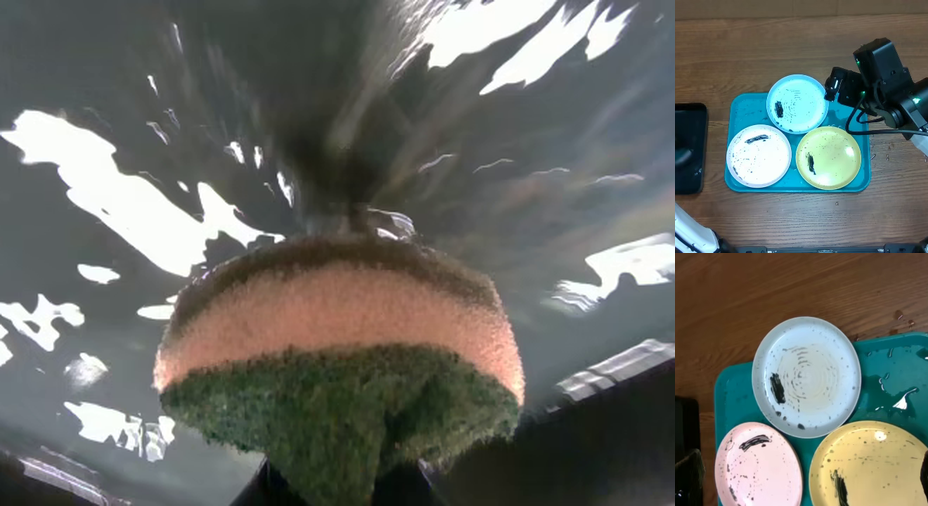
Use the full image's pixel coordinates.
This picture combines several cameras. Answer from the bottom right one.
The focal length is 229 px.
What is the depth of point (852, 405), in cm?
32.3
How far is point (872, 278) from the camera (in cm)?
35.1
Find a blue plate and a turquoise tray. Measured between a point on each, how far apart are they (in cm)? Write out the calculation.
Blue plate: at (808, 376), depth ≈ 36.6 cm
Turquoise tray: at (926, 386), depth ≈ 30.3 cm
Gap in the image plane ≈ 15.9 cm
Depth gap = 36.6 - 30.3 = 6.3 cm
Distance = √(gap in the image plane² + depth gap²) = √(15.9² + 6.3²) = 17.1 cm
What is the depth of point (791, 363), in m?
0.378
